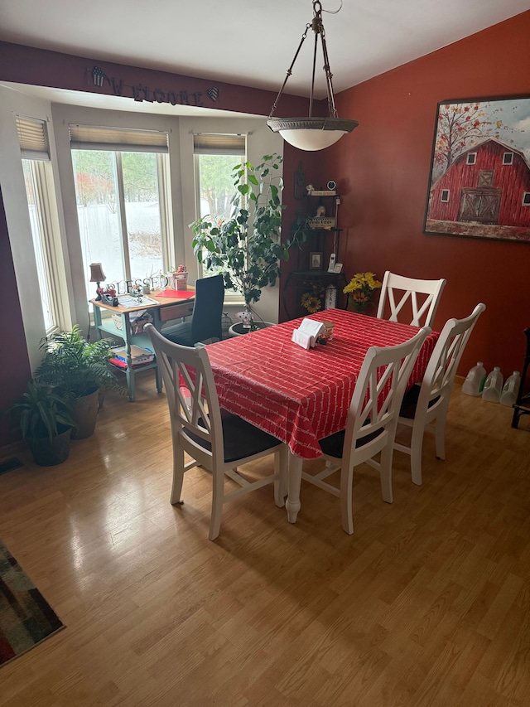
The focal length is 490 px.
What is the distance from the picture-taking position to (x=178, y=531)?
2.45 m

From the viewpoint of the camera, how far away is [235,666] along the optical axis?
1789 millimetres

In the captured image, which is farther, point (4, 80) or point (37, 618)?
point (4, 80)

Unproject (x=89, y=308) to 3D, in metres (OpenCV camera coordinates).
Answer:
(-1.52, -0.39, 4.20)

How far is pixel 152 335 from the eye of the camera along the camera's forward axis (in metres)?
2.21

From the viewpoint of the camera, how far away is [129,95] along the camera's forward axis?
3.32 meters

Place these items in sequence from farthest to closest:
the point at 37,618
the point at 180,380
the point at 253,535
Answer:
the point at 180,380, the point at 253,535, the point at 37,618

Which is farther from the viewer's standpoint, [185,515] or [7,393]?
[7,393]

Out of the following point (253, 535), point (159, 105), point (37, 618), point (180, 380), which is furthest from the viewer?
point (159, 105)

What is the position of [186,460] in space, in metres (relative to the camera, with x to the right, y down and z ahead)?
(-0.50, 0.69, 3.12)

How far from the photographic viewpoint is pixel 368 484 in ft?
9.37

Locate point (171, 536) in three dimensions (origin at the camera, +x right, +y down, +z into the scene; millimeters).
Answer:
(-467, 910, 2418)

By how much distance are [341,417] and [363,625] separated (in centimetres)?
86

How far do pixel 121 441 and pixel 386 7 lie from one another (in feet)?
10.6

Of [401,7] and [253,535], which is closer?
[253,535]

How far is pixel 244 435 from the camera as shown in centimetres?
240

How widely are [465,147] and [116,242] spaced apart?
3040mm

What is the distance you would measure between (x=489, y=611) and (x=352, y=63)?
385 centimetres

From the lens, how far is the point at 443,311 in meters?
4.23

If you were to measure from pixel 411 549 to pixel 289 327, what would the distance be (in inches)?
57.4

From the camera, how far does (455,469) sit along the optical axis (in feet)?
9.85

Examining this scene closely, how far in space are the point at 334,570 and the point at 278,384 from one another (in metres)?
0.89

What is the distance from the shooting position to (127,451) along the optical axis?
3.19 metres
